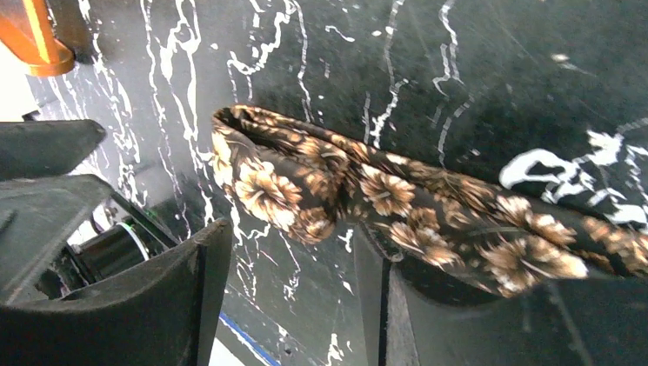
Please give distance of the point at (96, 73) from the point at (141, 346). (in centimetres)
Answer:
32.0 cm
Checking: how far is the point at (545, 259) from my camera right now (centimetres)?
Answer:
12.2 cm
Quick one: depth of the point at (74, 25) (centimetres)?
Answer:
30.4 cm
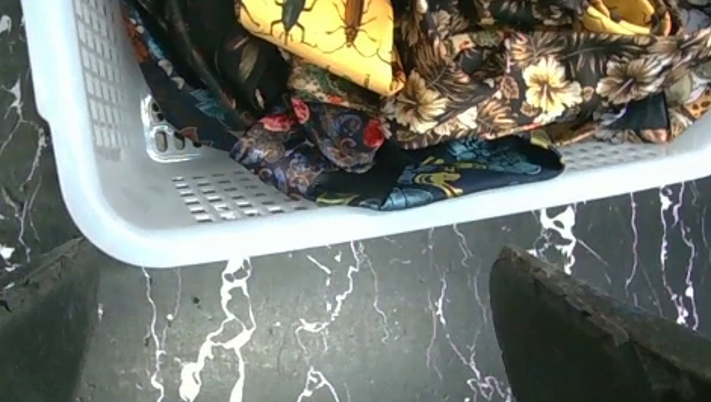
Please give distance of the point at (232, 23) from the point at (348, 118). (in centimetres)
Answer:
6.6 cm
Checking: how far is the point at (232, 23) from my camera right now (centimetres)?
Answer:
27.9 cm
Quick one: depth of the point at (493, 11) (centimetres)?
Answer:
30.7 cm
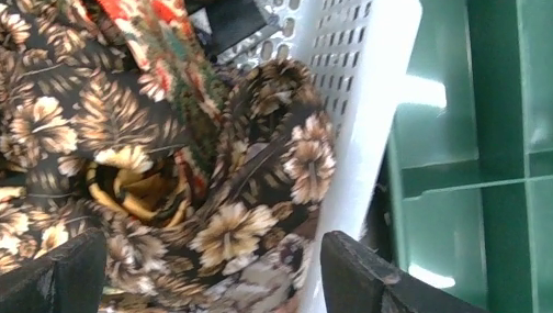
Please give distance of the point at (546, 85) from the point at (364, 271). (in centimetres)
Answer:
23.6 cm
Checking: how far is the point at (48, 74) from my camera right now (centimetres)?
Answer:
16.6 cm
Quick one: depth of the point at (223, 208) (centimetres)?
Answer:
16.5 cm
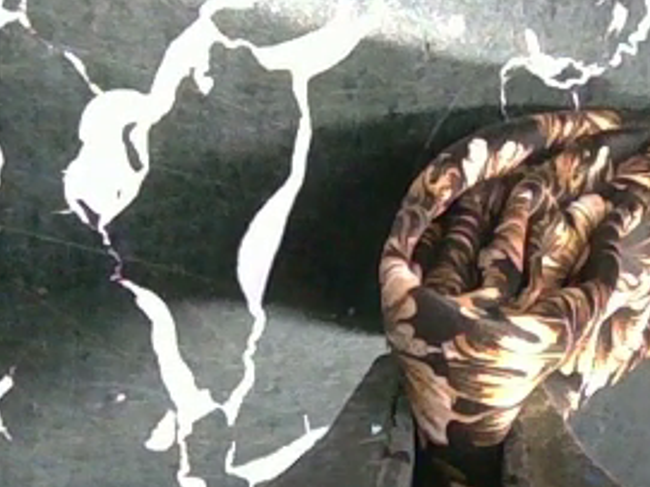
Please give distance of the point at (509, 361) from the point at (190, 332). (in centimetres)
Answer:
7.5 cm
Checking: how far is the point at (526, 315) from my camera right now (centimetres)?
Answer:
11.8 cm
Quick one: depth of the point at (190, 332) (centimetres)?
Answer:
17.4 cm
